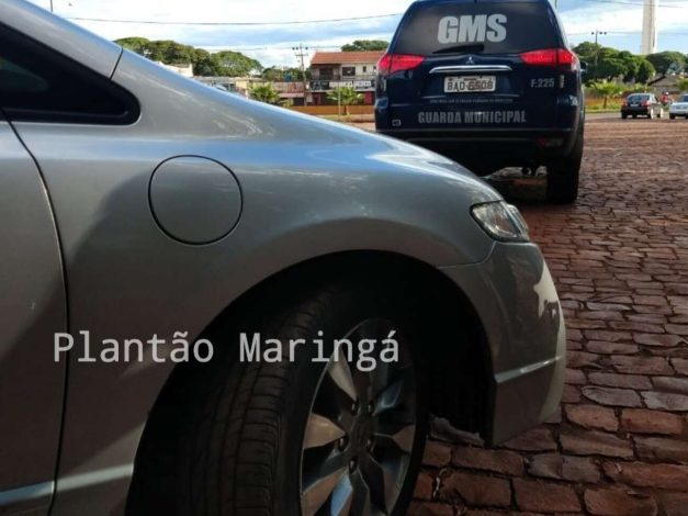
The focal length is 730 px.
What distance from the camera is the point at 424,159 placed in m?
2.02

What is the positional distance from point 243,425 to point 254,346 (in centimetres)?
16

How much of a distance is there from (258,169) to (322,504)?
802 mm

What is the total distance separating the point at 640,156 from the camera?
14004 mm

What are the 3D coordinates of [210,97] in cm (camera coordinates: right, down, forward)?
(-30, -36, 163)

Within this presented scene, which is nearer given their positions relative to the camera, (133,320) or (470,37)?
(133,320)

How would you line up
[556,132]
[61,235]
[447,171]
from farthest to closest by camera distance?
[556,132], [447,171], [61,235]

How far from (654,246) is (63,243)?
206 inches

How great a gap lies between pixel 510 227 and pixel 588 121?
40270mm

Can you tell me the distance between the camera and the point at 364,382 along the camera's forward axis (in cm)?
182

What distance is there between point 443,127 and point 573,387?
3637mm

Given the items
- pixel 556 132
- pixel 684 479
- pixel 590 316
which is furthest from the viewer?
pixel 556 132

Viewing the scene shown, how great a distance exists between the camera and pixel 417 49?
6.36 m

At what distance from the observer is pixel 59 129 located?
4.57ft

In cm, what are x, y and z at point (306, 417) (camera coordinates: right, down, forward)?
(-8, 35, 159)

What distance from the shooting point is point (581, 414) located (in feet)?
9.33

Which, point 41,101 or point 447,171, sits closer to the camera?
point 41,101

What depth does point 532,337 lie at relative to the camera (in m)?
2.01

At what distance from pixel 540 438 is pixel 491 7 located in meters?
4.75

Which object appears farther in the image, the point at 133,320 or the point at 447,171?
the point at 447,171

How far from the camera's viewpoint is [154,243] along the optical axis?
1378 mm

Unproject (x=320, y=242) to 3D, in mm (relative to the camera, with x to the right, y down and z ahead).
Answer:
(-50, -35, 1584)

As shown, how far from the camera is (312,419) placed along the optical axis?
5.38 feet
